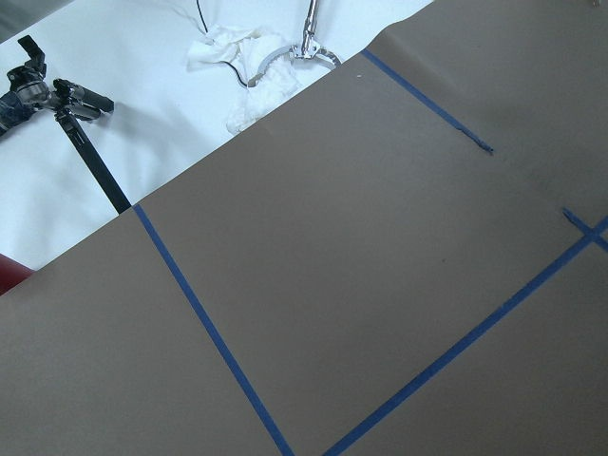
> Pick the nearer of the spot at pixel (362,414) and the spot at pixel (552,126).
The spot at pixel (362,414).
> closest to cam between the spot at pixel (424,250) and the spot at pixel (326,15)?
The spot at pixel (424,250).
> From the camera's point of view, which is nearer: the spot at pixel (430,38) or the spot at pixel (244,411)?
The spot at pixel (244,411).
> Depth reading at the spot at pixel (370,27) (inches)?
About 32.5in.
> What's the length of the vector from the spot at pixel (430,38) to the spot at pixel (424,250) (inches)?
About 13.3in.
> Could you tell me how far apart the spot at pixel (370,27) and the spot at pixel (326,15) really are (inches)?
About 3.6in.
